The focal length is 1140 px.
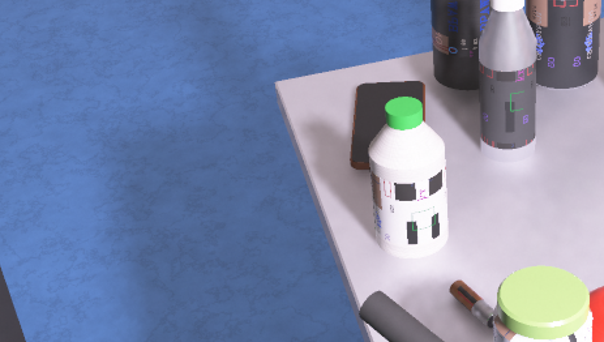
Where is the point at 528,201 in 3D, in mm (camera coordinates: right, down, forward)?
(203, 27, 1014)

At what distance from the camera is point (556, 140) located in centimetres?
108.8

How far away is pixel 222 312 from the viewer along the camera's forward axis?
216.7 centimetres

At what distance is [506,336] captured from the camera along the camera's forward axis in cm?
73.1

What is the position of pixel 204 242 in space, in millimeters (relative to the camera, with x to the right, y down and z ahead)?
(-201, 146, 2350)

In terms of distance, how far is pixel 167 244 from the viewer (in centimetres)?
235.6

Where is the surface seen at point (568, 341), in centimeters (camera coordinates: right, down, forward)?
(16.9, 10.8, 71.9)

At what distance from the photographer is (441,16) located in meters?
1.144

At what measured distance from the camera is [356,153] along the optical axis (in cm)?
109.1

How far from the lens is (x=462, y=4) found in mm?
1122

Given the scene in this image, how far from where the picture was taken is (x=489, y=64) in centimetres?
101.5

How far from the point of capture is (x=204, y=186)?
2514 mm
